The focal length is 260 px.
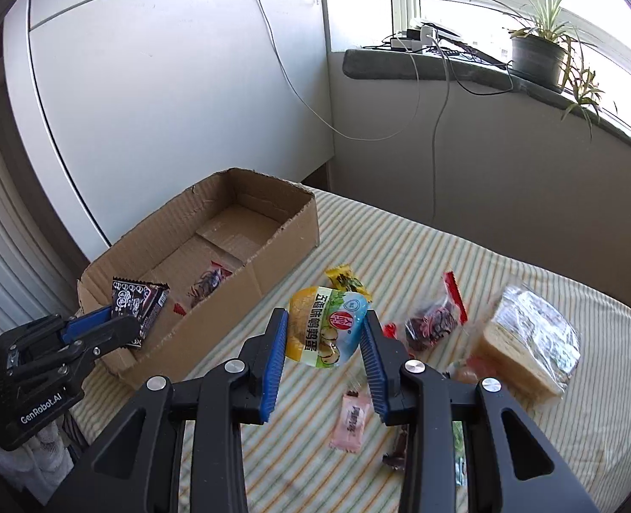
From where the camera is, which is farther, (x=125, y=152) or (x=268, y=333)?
(x=125, y=152)

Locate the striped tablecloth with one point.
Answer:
(575,439)

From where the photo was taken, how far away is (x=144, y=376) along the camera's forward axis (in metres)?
0.156

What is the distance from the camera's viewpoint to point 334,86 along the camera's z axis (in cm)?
58.0

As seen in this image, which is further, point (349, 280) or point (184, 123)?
point (184, 123)

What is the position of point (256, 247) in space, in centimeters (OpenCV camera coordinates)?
(-6.8, -1.0, 30.2)

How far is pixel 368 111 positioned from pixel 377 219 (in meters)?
0.409

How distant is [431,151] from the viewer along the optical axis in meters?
0.547

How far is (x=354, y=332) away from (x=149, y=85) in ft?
1.312

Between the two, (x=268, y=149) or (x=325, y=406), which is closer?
(x=325, y=406)

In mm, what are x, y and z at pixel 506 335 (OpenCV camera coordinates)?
(151, 63, 161)

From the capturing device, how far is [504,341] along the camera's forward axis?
16.1 centimetres

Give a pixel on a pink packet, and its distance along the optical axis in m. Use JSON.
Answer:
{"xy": [351, 420], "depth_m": 0.168}

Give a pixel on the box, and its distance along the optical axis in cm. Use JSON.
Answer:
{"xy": [251, 279], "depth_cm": 22.3}

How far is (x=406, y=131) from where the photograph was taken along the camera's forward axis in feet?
1.819

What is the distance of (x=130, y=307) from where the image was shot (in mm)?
150

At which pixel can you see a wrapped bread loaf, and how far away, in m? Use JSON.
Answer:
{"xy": [532, 342], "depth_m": 0.149}

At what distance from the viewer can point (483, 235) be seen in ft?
1.928

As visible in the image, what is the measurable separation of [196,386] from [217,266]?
20.1cm

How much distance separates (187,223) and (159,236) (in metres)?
0.044

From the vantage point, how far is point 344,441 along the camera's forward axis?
0.158 meters

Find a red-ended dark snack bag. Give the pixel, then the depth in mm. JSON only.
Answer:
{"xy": [434, 320], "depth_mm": 186}
